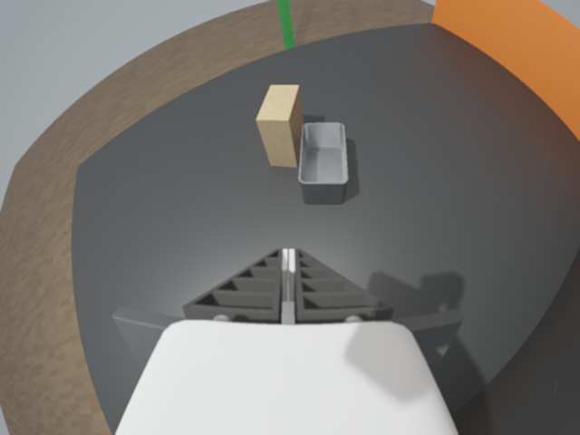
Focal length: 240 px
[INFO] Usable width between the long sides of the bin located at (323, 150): 6 centimetres
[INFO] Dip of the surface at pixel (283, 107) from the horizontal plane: 0 deg
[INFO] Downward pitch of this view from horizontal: 64 deg
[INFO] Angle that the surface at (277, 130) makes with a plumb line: 0 deg
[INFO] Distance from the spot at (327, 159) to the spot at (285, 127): 11 centimetres
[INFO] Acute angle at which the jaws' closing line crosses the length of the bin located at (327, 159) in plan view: 86 deg
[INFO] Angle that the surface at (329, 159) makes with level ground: 0 deg
